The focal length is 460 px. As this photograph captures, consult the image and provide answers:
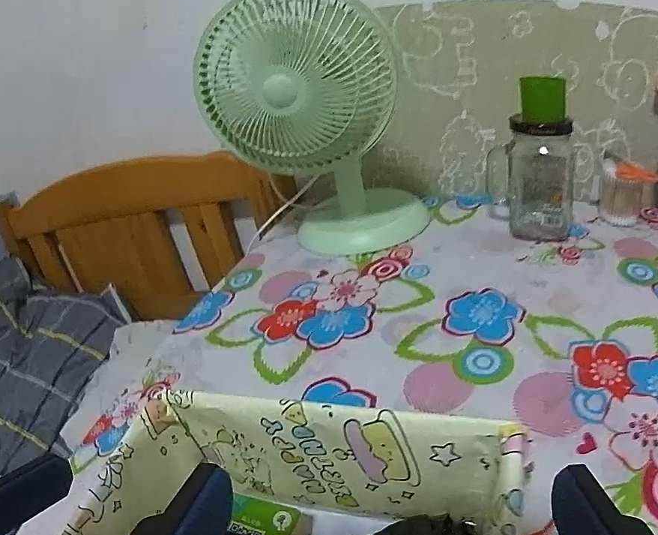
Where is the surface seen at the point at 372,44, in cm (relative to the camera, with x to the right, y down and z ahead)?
(3.5, -21.5, 40.5)

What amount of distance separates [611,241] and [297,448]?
44.2cm

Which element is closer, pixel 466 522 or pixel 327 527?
pixel 466 522

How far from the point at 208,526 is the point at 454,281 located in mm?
401

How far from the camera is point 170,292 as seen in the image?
0.962 metres

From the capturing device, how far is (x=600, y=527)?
7.2cm

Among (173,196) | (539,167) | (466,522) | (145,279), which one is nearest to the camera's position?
(466,522)

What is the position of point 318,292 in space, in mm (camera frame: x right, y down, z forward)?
(-12, 26, 495)

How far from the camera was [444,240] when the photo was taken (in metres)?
0.539

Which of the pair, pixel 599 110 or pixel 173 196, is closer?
pixel 599 110

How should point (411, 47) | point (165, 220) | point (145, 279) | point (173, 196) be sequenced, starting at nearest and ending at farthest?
point (411, 47) → point (173, 196) → point (165, 220) → point (145, 279)

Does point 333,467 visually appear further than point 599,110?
No

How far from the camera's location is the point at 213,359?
0.430 m

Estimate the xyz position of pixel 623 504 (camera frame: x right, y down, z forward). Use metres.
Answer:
(0.176, 0.137, 0.208)

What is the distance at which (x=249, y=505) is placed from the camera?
237mm

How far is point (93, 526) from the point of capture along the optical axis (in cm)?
18.0

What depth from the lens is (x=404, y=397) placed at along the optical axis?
0.335 meters

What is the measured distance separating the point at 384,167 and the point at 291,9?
33.0 cm

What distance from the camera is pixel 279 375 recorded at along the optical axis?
0.389m

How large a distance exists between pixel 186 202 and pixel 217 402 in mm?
645

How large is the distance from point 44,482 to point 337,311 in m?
0.345

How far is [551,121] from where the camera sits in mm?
437

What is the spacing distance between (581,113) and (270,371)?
506 millimetres
